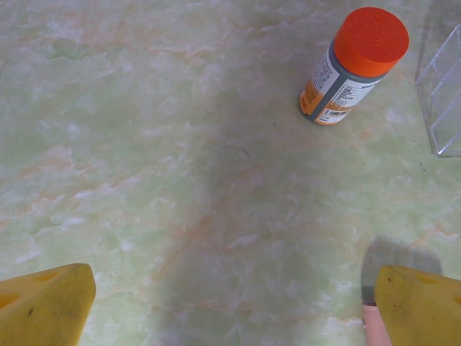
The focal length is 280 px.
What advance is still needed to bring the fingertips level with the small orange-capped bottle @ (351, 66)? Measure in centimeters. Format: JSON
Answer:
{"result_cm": 16.1}
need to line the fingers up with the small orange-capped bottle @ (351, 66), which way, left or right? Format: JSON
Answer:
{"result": "right"}
